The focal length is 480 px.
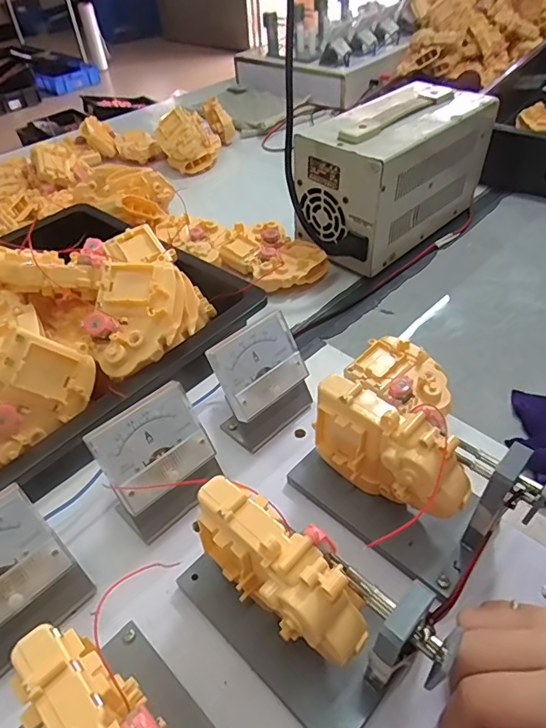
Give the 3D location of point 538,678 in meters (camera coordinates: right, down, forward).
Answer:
(0.109, 0.129, 0.198)

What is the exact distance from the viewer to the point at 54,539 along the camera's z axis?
262 millimetres

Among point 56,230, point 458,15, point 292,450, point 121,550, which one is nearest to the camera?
point 121,550

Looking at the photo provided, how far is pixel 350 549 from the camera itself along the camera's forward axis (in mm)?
302

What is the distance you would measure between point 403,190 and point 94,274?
0.35m

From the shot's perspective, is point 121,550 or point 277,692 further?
point 121,550

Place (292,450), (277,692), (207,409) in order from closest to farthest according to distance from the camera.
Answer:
(277,692) < (292,450) < (207,409)

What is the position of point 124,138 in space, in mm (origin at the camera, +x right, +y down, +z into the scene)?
(-274, -418, 894)

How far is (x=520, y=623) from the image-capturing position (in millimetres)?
226

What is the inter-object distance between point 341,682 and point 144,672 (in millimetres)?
102

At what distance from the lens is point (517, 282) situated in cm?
57.4

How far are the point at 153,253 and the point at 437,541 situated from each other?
0.36 metres

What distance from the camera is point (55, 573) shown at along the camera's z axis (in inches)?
10.26

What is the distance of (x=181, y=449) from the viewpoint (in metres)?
0.31

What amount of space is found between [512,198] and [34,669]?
0.78 metres

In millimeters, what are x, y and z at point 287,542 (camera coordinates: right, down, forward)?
(7, 83, 224)

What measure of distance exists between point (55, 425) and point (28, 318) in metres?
0.09

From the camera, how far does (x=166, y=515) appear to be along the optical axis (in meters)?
0.31

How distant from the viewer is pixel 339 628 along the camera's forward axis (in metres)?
0.21

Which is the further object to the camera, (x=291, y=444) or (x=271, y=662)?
(x=291, y=444)

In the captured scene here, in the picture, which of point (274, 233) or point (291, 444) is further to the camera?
point (274, 233)

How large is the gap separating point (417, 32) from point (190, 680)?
1.25 meters

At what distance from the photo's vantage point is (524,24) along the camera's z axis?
102.2 cm
